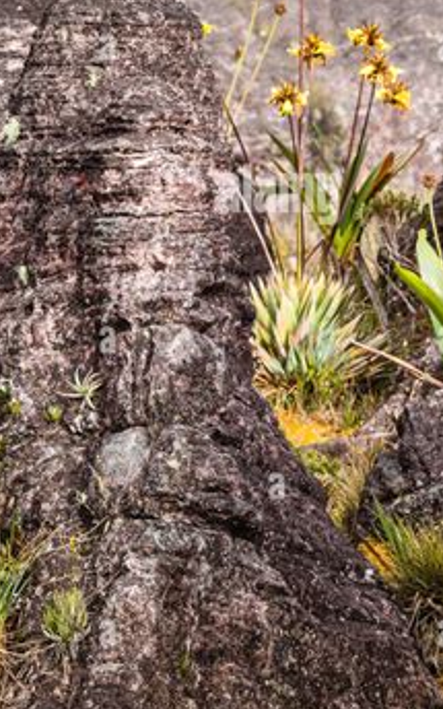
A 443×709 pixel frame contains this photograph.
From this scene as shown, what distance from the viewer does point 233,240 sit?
10196 mm

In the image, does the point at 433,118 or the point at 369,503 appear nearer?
the point at 369,503

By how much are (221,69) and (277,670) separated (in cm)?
1397

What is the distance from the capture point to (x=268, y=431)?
32.4 ft

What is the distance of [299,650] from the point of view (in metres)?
9.29

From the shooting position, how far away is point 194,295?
32.3ft

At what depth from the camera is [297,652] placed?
30.5ft

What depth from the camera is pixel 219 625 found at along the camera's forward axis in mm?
9207

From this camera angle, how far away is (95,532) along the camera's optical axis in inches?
376

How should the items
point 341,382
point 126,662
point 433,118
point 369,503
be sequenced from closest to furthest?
point 126,662 < point 369,503 < point 341,382 < point 433,118

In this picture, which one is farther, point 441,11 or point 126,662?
point 441,11

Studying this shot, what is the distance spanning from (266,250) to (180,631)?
19.3 feet

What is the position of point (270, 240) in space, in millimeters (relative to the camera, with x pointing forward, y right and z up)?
(16187, 288, 667)

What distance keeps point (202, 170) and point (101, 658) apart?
6.10 ft

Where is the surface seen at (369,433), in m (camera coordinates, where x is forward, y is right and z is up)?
(14.04, 0.75, -0.40)

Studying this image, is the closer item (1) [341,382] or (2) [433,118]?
(1) [341,382]

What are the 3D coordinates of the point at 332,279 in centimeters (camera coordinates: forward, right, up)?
(1572, 63, 43)

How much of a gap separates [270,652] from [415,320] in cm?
661

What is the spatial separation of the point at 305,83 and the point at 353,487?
445 inches

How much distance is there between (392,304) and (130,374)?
6.35m

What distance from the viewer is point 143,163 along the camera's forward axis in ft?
32.4

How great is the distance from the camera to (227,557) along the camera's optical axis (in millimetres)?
9347

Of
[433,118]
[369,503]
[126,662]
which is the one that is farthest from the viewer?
[433,118]
